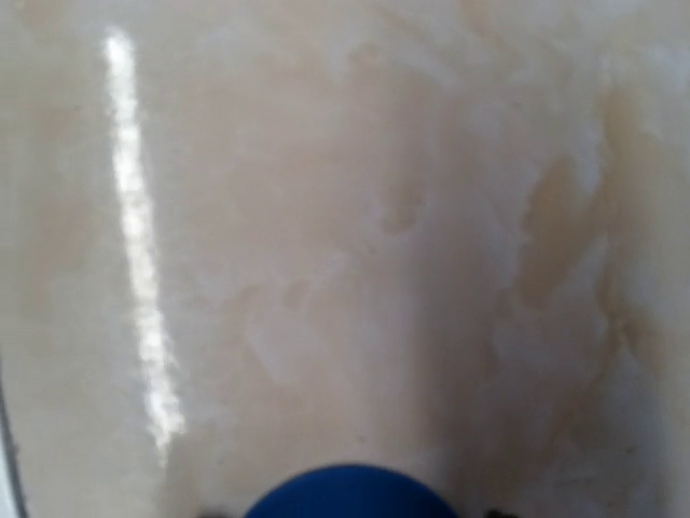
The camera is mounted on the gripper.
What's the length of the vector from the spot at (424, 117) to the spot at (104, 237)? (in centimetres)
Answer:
6.2 cm.
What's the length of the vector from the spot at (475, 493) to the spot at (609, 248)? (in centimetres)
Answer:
5.3 cm.
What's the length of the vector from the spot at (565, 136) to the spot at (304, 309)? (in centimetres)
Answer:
6.0 cm.
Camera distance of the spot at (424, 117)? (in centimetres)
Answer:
9.9 cm.
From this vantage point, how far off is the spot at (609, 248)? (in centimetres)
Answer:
10.0 cm.
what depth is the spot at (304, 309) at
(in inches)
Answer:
3.8 in.
